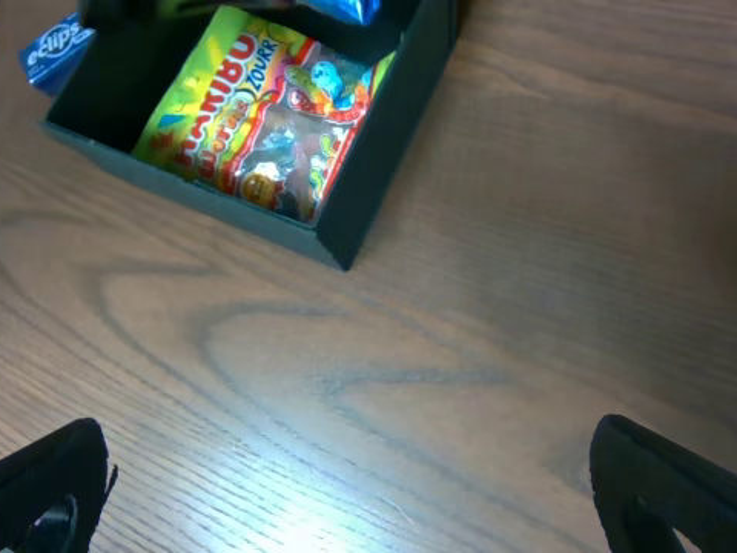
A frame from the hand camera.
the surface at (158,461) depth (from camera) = 31.3 cm
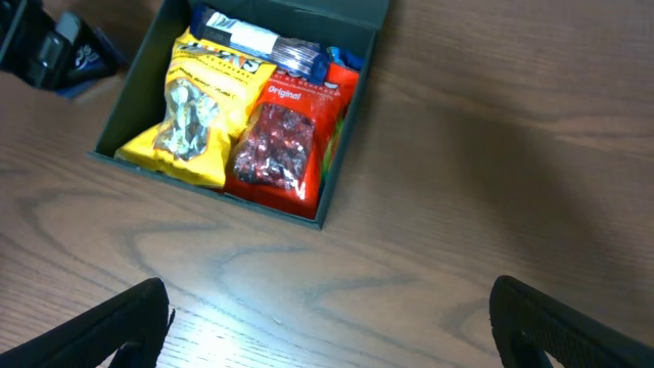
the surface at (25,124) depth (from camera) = 36.0 cm
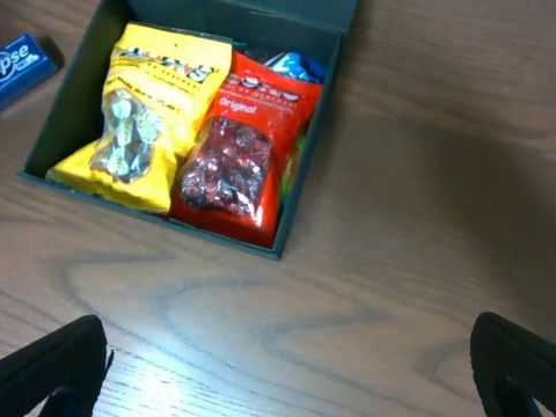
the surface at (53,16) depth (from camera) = 38.9 cm
